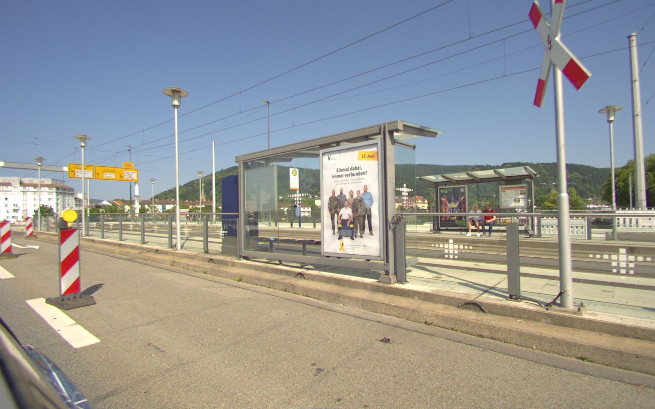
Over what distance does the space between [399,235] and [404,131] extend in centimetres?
161

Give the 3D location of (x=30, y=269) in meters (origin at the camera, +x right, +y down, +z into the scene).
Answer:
(-7.57, 1.67, 8.83)

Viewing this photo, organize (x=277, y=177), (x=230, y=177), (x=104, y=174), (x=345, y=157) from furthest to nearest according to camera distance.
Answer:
1. (x=104, y=174)
2. (x=230, y=177)
3. (x=277, y=177)
4. (x=345, y=157)

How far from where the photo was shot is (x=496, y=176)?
13928mm

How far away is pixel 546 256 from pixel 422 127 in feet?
19.4

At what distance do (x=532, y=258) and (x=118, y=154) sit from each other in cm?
3534

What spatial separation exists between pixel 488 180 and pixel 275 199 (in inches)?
419

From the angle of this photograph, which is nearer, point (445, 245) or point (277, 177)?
point (445, 245)

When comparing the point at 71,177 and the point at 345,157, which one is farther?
the point at 71,177

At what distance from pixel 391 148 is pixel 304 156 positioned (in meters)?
3.09

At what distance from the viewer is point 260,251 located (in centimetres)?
790

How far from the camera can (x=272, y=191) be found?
6.97 meters

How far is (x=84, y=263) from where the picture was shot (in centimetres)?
967

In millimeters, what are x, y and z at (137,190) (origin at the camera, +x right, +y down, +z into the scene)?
(-29293, -2023, 54091)

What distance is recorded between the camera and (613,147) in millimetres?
11587

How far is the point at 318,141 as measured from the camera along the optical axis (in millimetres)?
6040

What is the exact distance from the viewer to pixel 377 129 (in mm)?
5281

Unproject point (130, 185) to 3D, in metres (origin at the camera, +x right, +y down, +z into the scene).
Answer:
(-31.31, -2.83, 55.49)

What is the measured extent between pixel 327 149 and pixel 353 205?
1.75 meters

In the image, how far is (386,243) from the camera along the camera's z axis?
5123 mm

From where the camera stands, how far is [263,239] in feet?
24.6

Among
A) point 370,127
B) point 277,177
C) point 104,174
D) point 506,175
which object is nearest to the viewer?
point 370,127

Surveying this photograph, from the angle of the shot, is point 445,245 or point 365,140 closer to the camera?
point 445,245
